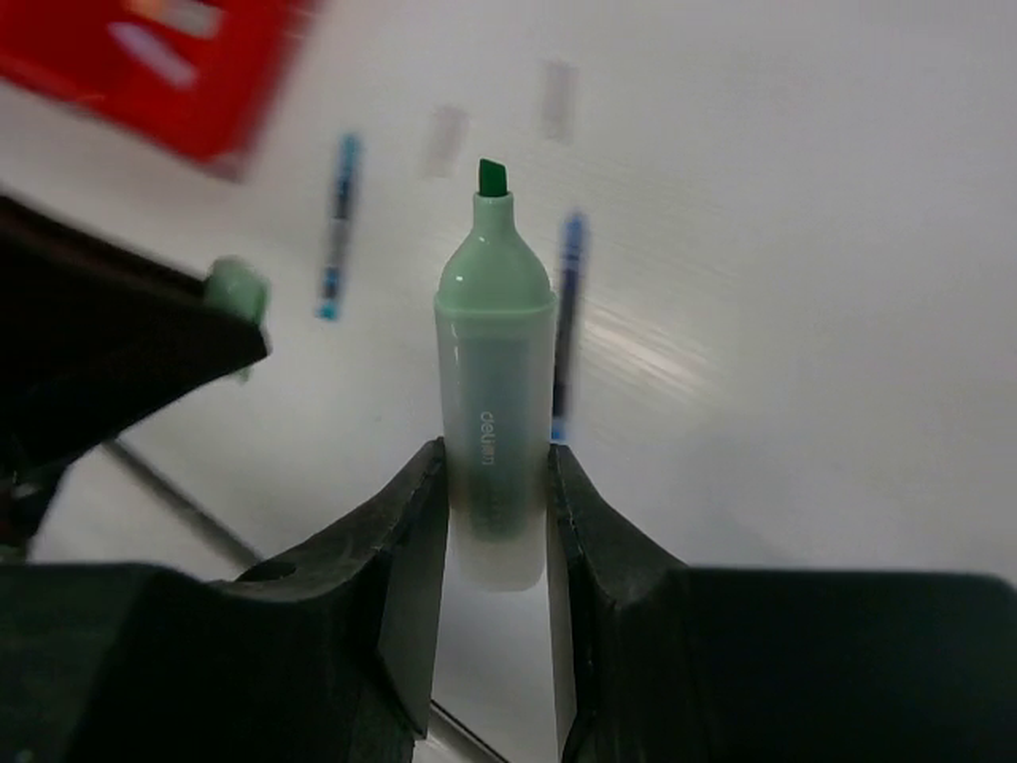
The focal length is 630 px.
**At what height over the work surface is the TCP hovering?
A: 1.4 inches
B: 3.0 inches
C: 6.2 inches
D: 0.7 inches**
C

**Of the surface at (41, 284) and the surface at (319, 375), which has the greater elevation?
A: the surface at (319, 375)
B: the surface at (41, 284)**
B

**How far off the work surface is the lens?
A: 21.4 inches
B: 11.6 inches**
B

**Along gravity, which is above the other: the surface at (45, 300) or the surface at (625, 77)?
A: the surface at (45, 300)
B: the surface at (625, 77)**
A

